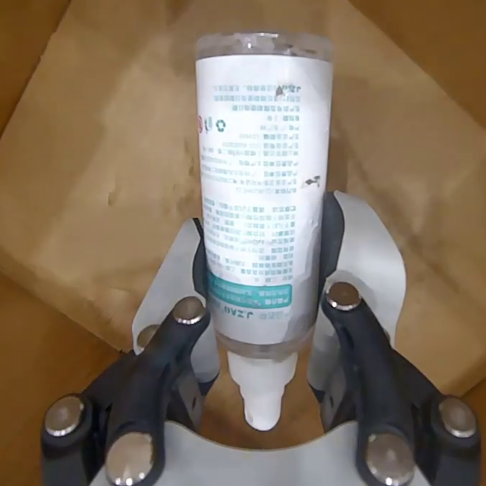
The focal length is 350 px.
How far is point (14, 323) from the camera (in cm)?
18.7
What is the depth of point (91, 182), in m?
0.181
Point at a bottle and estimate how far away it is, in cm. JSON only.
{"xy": [263, 87], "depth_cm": 8.2}
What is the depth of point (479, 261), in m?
0.178
